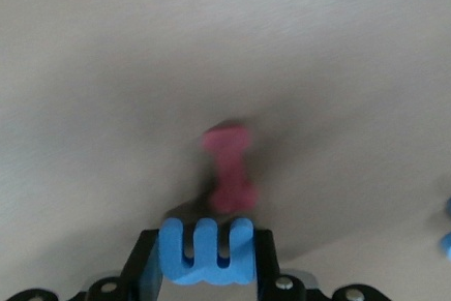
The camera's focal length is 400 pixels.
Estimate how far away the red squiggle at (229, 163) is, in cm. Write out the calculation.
Actual size: about 3.3 cm
Edges: (224, 125), (236, 211)
Size in the image = sqrt((236 - 224)^2 + (211 - 125)^2) = 87 px
Depth = focal length * actual size / size in the image = 400 * 3.3 / 87 = 15.2 cm
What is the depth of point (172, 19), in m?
0.15
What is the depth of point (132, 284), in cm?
12.0
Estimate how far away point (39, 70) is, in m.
0.15
